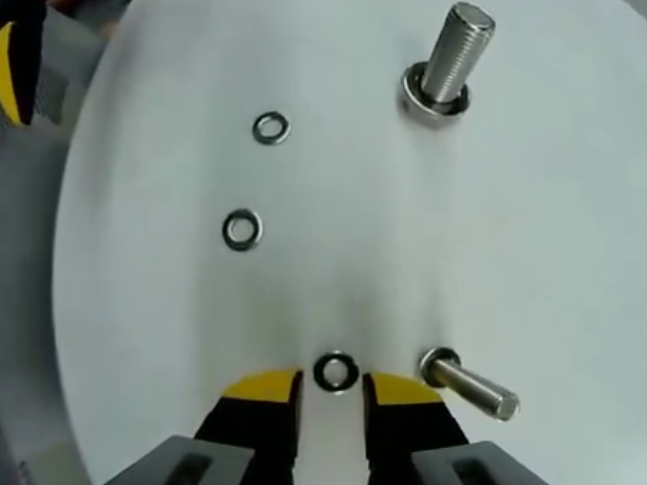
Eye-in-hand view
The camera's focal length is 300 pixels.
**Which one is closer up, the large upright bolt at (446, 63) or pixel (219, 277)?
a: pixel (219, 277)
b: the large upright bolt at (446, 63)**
b

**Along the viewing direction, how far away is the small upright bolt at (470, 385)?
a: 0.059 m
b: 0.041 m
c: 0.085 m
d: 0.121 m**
c

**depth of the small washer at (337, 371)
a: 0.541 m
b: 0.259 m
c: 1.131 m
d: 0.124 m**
d

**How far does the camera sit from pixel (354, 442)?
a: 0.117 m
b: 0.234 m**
a

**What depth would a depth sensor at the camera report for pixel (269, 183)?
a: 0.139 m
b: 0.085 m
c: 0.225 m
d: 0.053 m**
a

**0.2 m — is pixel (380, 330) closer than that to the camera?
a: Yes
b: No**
a

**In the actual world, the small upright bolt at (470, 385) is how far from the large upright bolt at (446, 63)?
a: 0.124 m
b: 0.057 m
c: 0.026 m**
a

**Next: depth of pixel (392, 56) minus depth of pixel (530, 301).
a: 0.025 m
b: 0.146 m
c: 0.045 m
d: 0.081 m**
a

